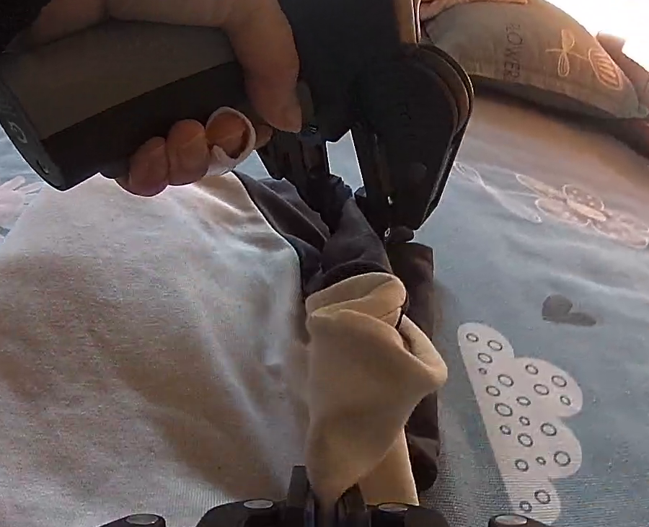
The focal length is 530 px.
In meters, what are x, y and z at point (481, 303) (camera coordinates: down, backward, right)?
(0.023, -0.324, 0.097)

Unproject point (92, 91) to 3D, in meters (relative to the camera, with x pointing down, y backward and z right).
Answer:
(-0.045, -0.122, -0.057)

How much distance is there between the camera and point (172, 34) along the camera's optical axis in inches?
5.26

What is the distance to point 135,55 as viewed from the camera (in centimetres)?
12.8

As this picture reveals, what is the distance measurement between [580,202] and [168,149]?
0.51 meters

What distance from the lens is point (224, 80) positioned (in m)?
0.15

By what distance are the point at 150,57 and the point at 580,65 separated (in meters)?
0.96

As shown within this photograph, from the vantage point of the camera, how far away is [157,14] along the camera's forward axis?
126 mm

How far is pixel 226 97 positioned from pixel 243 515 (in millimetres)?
120

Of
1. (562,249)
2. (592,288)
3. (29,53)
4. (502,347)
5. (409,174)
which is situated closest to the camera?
(29,53)

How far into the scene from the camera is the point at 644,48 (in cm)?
90.3

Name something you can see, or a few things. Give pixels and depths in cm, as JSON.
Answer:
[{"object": "pillow", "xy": [542, 58], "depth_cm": 86.6}]

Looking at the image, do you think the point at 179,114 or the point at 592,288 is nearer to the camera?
the point at 179,114

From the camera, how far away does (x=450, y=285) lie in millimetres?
336

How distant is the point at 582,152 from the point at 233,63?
74.3cm

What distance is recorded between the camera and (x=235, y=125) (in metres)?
0.16

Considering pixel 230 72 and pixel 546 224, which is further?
pixel 546 224

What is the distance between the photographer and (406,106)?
0.596ft
